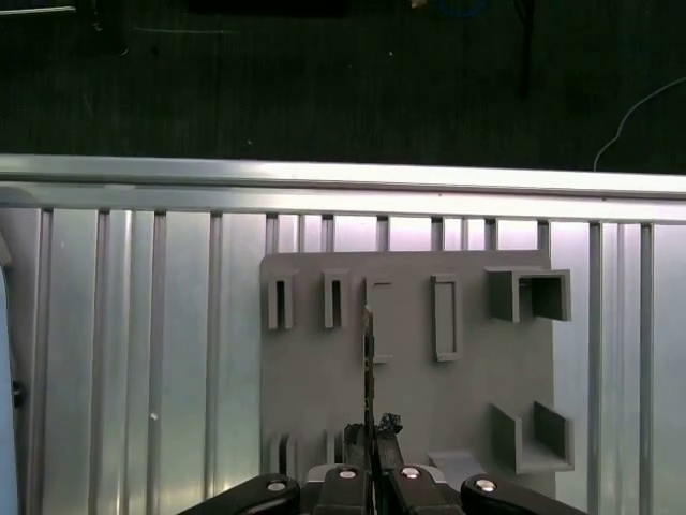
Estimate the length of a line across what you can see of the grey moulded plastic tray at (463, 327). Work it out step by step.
True size ≈ 20.6 cm
Edges: (261, 373), (552, 372)
Size in the image = sqrt((552 - 261)^2 + (373 - 372)^2) = 291 px
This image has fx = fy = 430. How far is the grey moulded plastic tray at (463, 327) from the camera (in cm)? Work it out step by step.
Distance from the camera = focal length * true size / size in the image = 430 * 20.6 / 291 = 30.4 cm
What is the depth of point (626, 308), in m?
0.312
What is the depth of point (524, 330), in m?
0.301
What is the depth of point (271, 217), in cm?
30.4
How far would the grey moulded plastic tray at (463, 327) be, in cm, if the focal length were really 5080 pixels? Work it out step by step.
Distance from the camera = focal length * true size / size in the image = 5080 * 20.6 / 291 = 359.6 cm
